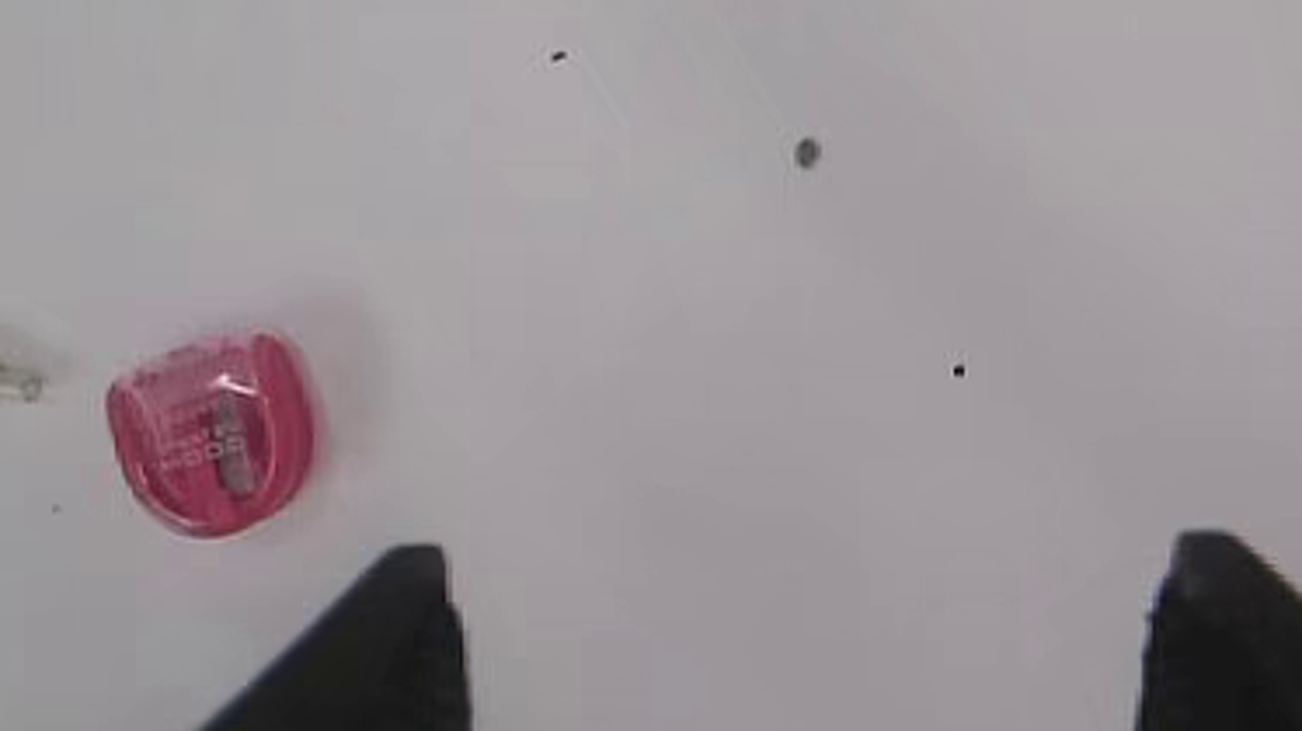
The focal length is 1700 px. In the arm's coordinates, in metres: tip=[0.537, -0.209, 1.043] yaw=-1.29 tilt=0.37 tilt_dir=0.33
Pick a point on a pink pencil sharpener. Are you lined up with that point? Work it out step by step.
Pink pencil sharpener: pixel (214, 426)
Where the gripper would land: (798, 277)
Offset right in the image ≈ -0.123 m
Offset up in the image ≈ -0.028 m
Image right, in the arm's axes = (cos(yaw), sin(yaw)) = (cos(-1.29), sin(-1.29)) = (0.277, -0.961)
Image up, in the arm's axes = (-sin(yaw), cos(yaw)) = (0.961, 0.277)
Move = offset right × image right + offset up × image up = -0.123 × (0.277, -0.961) + (-0.028) × (0.961, 0.277) = (-0.061, 0.110) m
New position = tip + move = (0.537, -0.209) + (-0.061, 0.110) = (0.476, -0.099) m
Distance to move = √((-0.061)² + 0.110²) = 0.126 m
Lined up (within 0.02 m)? 0.126 ≥ 0.02, so no
